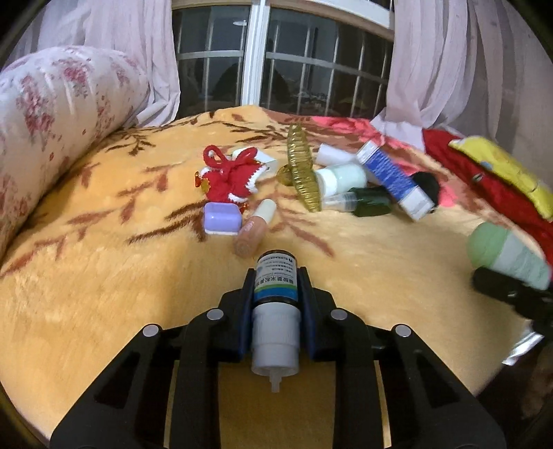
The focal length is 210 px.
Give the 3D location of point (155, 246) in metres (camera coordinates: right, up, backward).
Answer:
(-0.090, -0.016, -0.136)

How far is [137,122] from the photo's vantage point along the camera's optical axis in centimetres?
41.5

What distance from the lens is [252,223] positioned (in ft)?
0.531

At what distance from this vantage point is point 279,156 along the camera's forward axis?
31.8cm

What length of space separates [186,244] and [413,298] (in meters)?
0.157

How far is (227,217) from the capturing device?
163 mm

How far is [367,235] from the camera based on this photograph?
0.619 feet

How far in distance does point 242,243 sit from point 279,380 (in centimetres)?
9.5

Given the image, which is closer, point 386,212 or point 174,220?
point 174,220

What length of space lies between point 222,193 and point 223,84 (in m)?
0.607

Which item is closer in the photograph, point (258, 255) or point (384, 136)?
point (258, 255)

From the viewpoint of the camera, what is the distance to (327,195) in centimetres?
23.3

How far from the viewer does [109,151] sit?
27.0 cm

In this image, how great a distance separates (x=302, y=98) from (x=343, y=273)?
2.353 feet

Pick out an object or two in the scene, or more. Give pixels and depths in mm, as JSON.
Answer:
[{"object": "white bottle", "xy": [340, 178], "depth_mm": 236}, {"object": "purple case", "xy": [221, 219], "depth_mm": 161}, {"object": "red knitted ornament", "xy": [232, 176], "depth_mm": 190}, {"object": "dark green bottle", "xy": [366, 204], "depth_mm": 225}, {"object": "orange floral blanket", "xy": [104, 276], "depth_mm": 99}, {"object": "small dropper bottle", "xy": [275, 311], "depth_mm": 84}]

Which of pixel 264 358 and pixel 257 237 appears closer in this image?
pixel 264 358

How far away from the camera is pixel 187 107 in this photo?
610 mm

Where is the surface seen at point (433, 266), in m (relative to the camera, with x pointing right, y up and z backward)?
(0.124, -0.034, -0.135)
